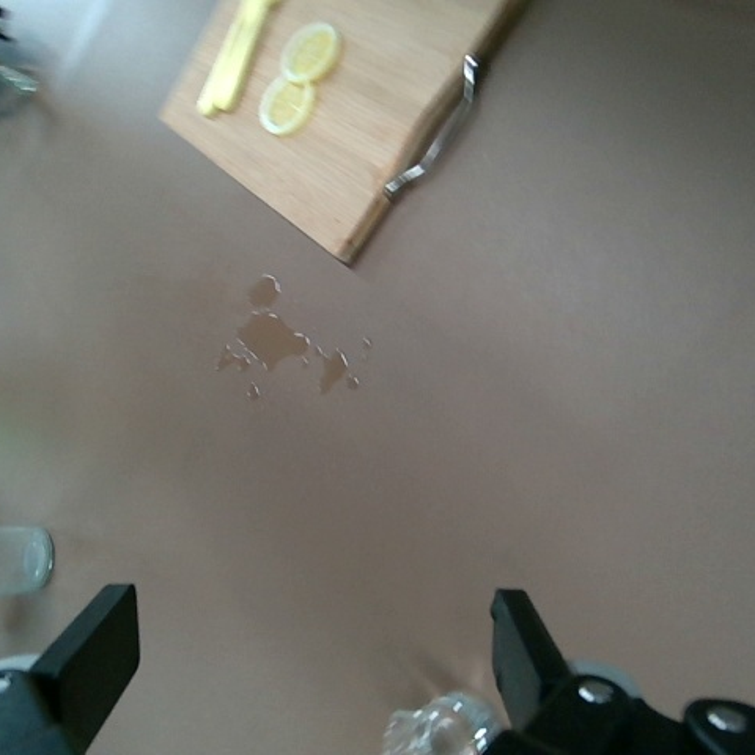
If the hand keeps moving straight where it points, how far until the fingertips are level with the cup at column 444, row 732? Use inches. 7.6
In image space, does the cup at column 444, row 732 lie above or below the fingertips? below
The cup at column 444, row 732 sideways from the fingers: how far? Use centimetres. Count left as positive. -6.4
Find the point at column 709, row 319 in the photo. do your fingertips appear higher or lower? lower
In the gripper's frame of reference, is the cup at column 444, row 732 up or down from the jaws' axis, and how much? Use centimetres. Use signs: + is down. 18.3
